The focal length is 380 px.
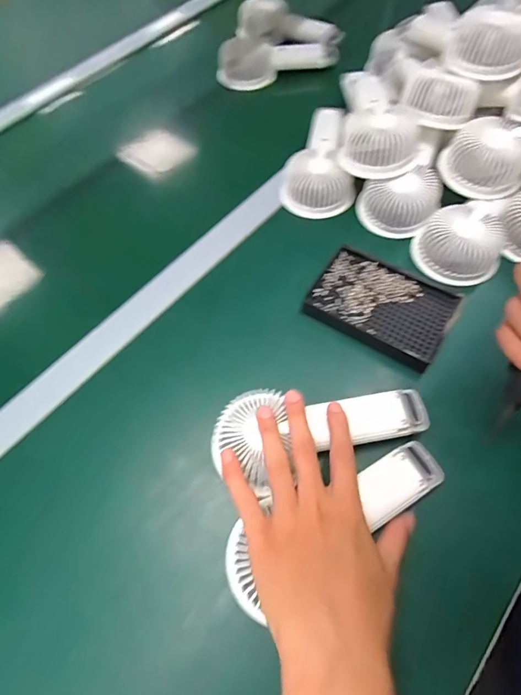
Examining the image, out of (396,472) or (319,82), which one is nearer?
(396,472)

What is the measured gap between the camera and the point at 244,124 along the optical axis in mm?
634

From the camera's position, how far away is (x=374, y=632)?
21.4 centimetres

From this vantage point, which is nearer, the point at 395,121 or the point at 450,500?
the point at 450,500

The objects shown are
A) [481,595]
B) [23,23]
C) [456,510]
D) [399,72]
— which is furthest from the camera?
[23,23]

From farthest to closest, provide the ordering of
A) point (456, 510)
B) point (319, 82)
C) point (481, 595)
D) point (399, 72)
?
point (319, 82) → point (399, 72) → point (456, 510) → point (481, 595)

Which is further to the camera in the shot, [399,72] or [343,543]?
[399,72]

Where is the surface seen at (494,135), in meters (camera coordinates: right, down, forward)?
(0.245, -0.222, 0.397)

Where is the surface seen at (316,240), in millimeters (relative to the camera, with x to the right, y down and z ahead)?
(69, -132, 470)

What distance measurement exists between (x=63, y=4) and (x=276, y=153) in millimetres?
1050

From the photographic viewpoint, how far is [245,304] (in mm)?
518

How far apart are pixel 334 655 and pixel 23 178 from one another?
1.033m

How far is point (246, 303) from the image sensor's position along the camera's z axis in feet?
1.696

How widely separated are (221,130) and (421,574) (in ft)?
2.274

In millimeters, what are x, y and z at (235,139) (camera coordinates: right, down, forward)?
(-43, -365, 666)

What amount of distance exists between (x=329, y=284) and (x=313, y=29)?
19.04 inches

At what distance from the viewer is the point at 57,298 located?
967 millimetres

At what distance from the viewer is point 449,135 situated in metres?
0.438

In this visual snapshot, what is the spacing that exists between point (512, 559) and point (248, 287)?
0.386 metres

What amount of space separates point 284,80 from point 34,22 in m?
1.119

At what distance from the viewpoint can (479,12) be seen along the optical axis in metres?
0.412

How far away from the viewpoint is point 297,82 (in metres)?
0.611

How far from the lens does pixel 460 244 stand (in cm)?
39.0
